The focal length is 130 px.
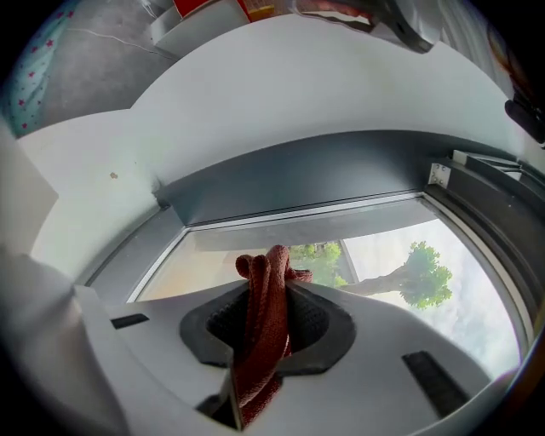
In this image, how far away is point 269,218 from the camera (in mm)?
254

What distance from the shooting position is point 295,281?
0.097 metres

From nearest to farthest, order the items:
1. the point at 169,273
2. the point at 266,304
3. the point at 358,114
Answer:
the point at 266,304 < the point at 358,114 < the point at 169,273

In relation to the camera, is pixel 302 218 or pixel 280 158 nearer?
pixel 280 158

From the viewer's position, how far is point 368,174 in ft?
0.609

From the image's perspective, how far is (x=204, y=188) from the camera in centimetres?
24.1

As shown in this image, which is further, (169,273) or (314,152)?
(169,273)

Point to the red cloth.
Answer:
[262, 328]

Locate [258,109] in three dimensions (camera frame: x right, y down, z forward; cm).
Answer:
(-2.2, -18.3, 18.7)

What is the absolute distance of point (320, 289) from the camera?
76 mm

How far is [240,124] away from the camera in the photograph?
0.670 feet

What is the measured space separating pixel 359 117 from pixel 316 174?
139 mm

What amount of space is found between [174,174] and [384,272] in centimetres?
45.9

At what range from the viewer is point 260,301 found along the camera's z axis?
83mm

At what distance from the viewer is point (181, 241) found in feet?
0.916

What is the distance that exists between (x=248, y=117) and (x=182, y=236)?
30.8 cm

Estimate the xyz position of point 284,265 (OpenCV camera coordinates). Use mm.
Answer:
(12, 44, 106)

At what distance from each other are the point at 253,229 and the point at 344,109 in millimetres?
289

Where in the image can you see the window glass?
(383, 248)
